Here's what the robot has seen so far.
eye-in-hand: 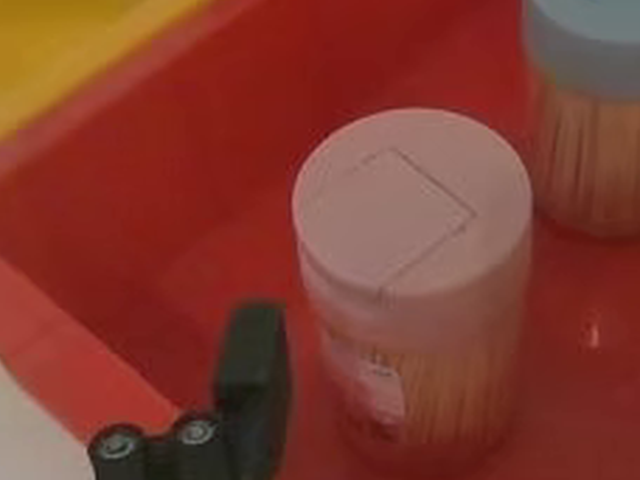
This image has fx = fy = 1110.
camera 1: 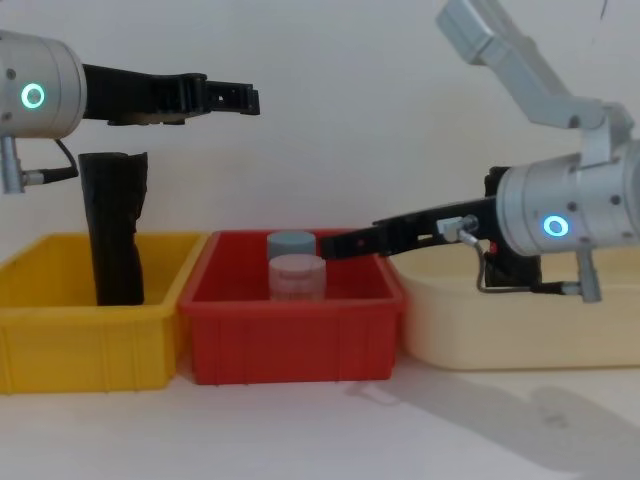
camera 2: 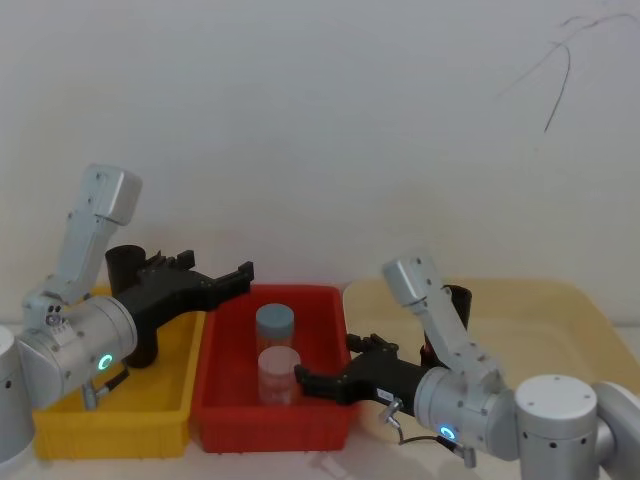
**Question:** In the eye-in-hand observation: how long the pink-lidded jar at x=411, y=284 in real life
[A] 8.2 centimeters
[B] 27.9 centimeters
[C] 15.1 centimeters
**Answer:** [A] 8.2 centimeters

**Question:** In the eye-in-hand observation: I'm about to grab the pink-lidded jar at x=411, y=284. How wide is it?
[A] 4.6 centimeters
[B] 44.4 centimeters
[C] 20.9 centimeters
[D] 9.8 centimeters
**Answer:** [A] 4.6 centimeters

